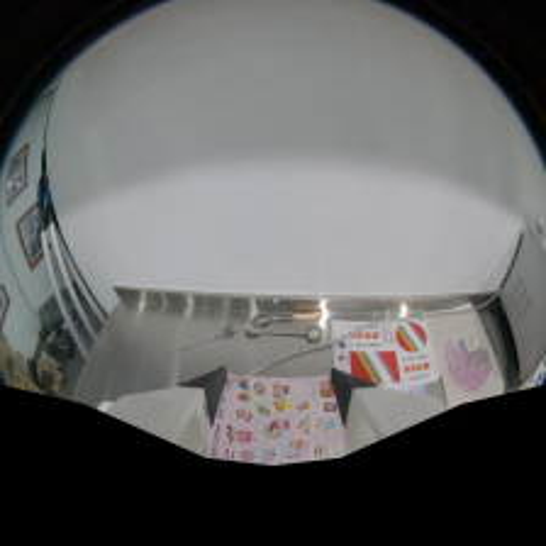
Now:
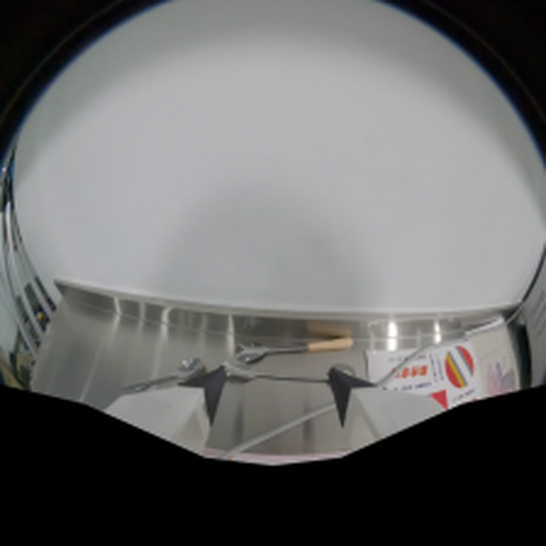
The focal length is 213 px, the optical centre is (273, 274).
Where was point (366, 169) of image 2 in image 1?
[309, 219]
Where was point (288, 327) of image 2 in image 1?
[283, 305]
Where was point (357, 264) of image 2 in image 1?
[315, 266]
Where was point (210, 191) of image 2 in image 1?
[236, 234]
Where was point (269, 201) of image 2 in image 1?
[264, 238]
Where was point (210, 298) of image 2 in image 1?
[237, 289]
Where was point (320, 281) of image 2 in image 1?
[296, 276]
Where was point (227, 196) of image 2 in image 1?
[244, 236]
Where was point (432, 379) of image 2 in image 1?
[383, 341]
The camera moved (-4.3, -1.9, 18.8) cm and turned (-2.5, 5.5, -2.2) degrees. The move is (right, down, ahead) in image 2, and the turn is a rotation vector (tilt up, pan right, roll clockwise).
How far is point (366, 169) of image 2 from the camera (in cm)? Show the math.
Match in image 1: (309, 219)
Lens distortion: too large to triangulate
Estimated depth ~ 13.8 cm
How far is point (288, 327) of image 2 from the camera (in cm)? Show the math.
Match in image 1: (283, 305)
Lens distortion: small
Without the rotation = (283, 305) rotated by (2.5, -5.5, 2.2) degrees = (262, 296)
Shift in y = 296 - 327 = -31 px
Pixels from centre = 296 - 274 = 22 px
Depth = (focal length * move down - pixels from centre * move ahead) / shift = (213 * (-1.9) - 22 * 18.8) / (-31) = (-404.7 - 413.6) / (-31) = -818.3 / (-31) = 26.4 cm
